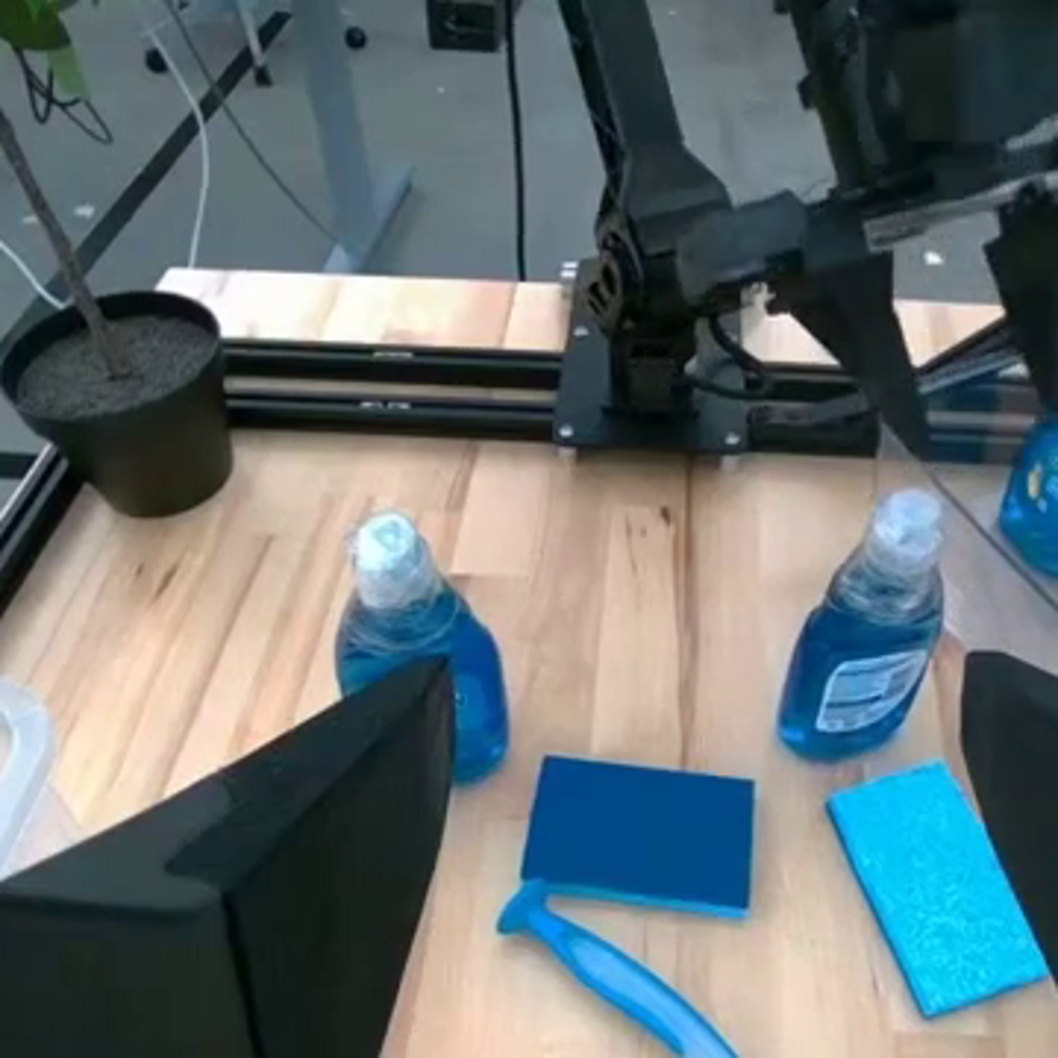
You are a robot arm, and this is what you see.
Q1. How far does the dark blue rectangular sponge at pixel (639, 839) extend at its longest, in m? A rough figure will do. Answer in JSON.
A1. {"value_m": 0.10}

Q2. Does the dark blue rectangular sponge at pixel (639, 839) measure less than 0.05 m from side to side? Answer in JSON.
A2. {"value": false}

Q3. For the log: distance between the dark blue rectangular sponge at pixel (639, 839) and the light blue sponge at pixel (912, 836), in m? A rough figure will do. Answer in JSON.
A3. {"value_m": 0.13}

Q4. How far off is the light blue sponge at pixel (912, 836) from whoever took this picture, in m? A rough figure will do. Answer in JSON.
A4. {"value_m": 0.44}

